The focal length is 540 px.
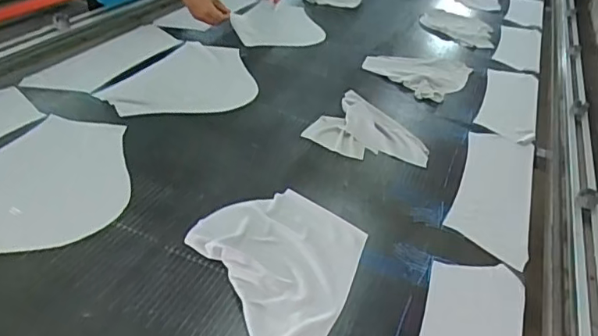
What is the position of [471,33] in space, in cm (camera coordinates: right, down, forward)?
(61.5, -47.9, 193.2)

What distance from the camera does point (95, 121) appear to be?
1094 millimetres

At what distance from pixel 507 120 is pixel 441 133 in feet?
0.817

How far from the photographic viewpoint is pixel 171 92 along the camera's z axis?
119.5 cm

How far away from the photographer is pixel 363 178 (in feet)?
3.543

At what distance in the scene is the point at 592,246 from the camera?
39.73 inches

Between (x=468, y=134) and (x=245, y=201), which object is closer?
(x=245, y=201)

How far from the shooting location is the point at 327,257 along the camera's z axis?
0.864m

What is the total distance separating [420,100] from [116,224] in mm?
860

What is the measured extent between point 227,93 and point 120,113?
244 mm

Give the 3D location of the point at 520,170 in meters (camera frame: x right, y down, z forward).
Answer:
(0.500, 0.006, 1.229)

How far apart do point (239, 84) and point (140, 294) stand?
67.2cm

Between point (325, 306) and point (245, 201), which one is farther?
point (245, 201)

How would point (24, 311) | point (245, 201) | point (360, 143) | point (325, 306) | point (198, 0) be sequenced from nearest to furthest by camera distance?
point (24, 311) → point (325, 306) → point (245, 201) → point (360, 143) → point (198, 0)

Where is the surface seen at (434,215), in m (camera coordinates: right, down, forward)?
(0.252, 0.088, 1.012)

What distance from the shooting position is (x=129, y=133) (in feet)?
3.471

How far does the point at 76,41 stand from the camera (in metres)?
1.378

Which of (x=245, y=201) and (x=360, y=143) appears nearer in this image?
(x=245, y=201)

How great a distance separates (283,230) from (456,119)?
0.656 m

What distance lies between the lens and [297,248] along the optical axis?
2.857 feet

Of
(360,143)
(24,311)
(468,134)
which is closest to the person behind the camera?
(24,311)

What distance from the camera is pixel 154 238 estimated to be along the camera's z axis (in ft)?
2.766

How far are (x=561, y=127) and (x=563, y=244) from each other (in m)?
0.565
